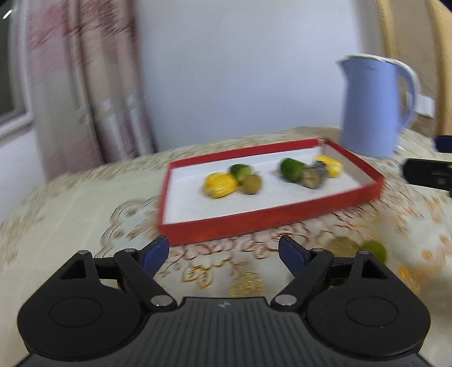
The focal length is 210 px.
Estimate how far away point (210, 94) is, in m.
1.051
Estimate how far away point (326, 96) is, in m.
0.900
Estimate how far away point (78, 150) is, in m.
0.643
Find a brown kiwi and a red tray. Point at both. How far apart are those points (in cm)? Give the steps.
Brown kiwi: pixel (251, 183), depth ~ 29.8 cm
Red tray: pixel (254, 223), depth ~ 23.2 cm
Offset across the image ~ 4.5 cm
Depth offset = 29.8 - 23.2 = 6.6 cm
Straight-line distance = sqrt(offset across the image**2 + depth offset**2) = sqrt(4.5**2 + 6.6**2) = 8.0 cm
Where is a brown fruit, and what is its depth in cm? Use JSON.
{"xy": [343, 247], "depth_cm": 16.0}
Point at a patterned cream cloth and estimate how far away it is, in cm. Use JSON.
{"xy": [85, 214], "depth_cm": 31.3}
